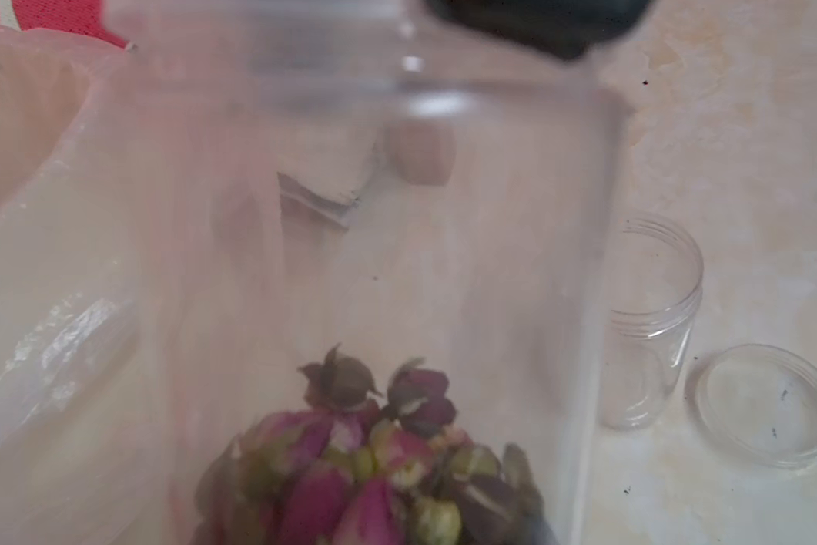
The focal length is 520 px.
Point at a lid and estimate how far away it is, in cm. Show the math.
Position in the image: (770, 409)
Opposite edges: (744, 457), (792, 354)
Apparent span = √((792 - 744)² + (457 - 354)²) = 114 px
Actual span ≈ 7.0 cm
Depth = focal length × actual span / apparent span = 520 × 7.0 / 114 = 31.9 cm
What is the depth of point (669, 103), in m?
0.47
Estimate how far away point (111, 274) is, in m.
0.17
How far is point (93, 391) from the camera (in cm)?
17.4
